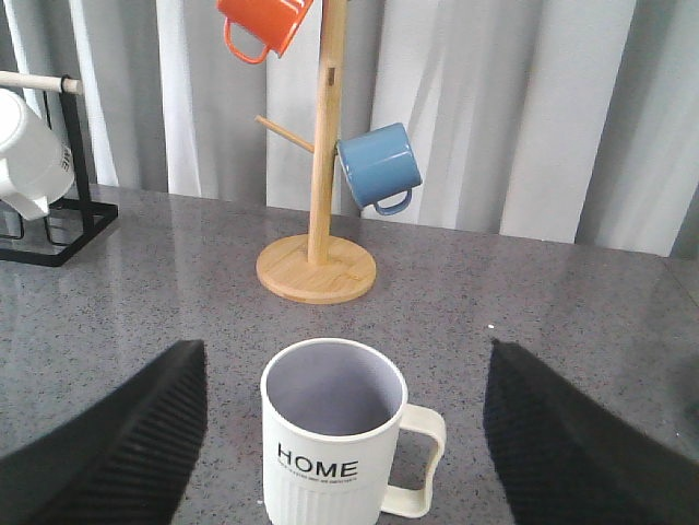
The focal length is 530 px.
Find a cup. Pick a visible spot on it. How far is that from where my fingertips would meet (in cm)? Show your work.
Where the fingertips would meet: pixel (356, 396), depth: about 11.7 cm
Cup: pixel (333, 451), depth: about 27.5 cm
Forward = object depth - fingertip depth = 27.5 - 11.7 = 15.8 cm
Right of the fingertips: about -1.1 cm
Down from the fingertips: about 7.0 cm
Total distance = sqrt(forward^2 + right^2 + down^2) = sqrt(15.8^2 + (-1.1)^2 + 7.0^2) = 17.3 cm
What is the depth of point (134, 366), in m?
0.444
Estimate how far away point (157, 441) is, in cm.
9.5
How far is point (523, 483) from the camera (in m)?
0.107
